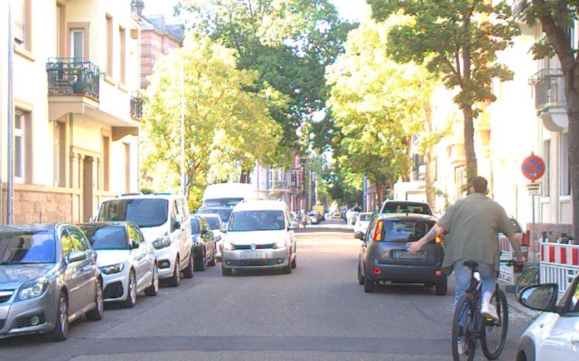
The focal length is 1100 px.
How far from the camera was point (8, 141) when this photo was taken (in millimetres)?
26346

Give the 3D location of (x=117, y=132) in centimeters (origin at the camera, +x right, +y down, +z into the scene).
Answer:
(-619, -164, 3911)

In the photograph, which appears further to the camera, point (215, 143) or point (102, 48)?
point (215, 143)

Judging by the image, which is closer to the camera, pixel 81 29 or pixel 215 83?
pixel 81 29

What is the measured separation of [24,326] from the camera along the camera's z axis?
502 inches

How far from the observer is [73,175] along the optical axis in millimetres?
32763

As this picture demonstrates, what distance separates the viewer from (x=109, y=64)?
113ft

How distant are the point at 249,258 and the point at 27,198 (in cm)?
593

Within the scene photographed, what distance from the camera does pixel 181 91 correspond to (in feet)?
201

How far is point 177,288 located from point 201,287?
2.27ft

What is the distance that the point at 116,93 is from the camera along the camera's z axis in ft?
114

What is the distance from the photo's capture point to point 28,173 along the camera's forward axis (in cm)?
2857

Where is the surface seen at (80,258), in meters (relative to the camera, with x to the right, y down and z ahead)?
(-2.74, 0.98, 14.25)

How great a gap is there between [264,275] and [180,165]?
37.4m

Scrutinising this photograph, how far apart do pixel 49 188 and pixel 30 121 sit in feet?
6.99

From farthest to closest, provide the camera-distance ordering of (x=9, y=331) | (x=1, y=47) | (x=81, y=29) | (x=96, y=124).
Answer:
(x=96, y=124)
(x=81, y=29)
(x=1, y=47)
(x=9, y=331)

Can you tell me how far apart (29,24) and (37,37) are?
19.8 inches

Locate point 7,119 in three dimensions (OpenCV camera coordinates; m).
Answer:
(-6.84, -1.42, 26.34)

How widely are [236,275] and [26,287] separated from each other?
14.1 meters

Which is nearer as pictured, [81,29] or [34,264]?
[34,264]

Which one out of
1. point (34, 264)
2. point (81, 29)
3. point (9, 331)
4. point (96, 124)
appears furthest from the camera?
point (96, 124)

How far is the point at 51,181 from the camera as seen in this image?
30.4 m

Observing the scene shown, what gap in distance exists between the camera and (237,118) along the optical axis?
65.8 meters
